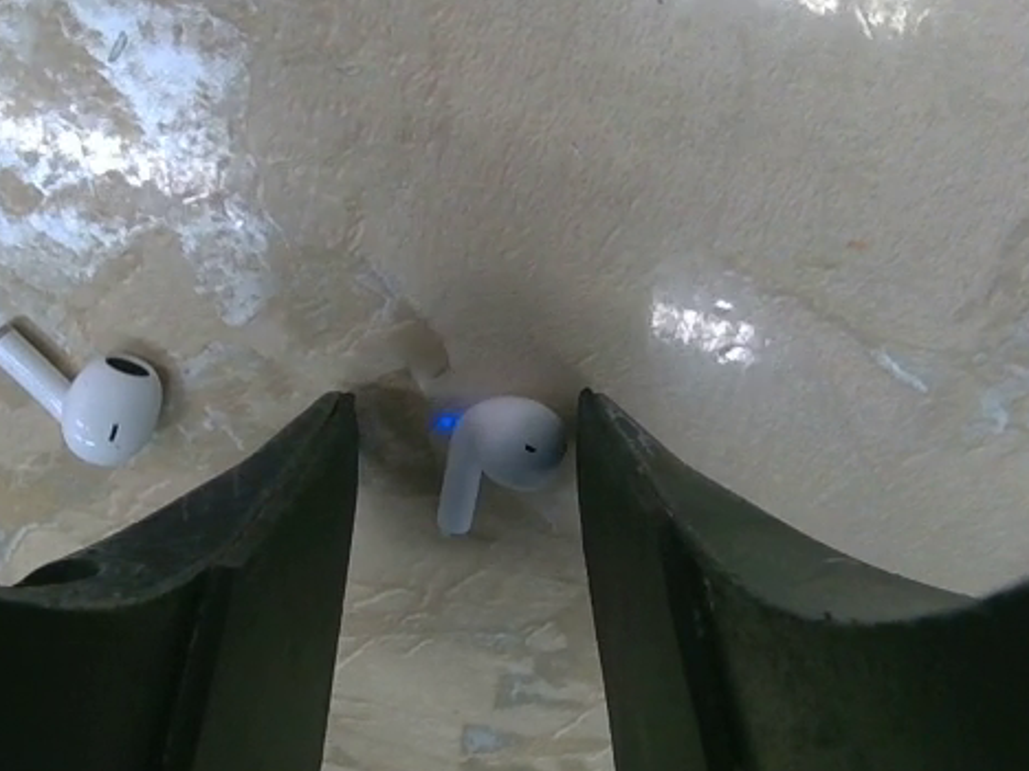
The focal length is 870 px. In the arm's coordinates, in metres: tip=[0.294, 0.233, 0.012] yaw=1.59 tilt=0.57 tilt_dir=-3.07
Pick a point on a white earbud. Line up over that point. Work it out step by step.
White earbud: pixel (511, 438)
Spot straight below the gripper: (464, 406)
Gap right in the image ≈ 0.008 m
Gap up in the image ≈ -0.005 m
Image right, in the arm's axes = (cos(yaw), sin(yaw)) = (cos(1.59), sin(1.59)) = (-0.019, 1.000)
Image up, in the arm's axes = (-sin(yaw), cos(yaw)) = (-1.000, -0.019)
Move = gap right · image right + gap up · image up = 0.008 · (-0.019, 1.000) + (-0.005) · (-1.000, -0.019) = (0.005, 0.008) m
Target = tip + move = (0.294, 0.233) + (0.005, 0.008) = (0.299, 0.241) m
Length of the move = √(0.005² + 0.008²) = 0.009 m
Already lined up (within 0.02 m)? 0.009 < 0.02, so yes
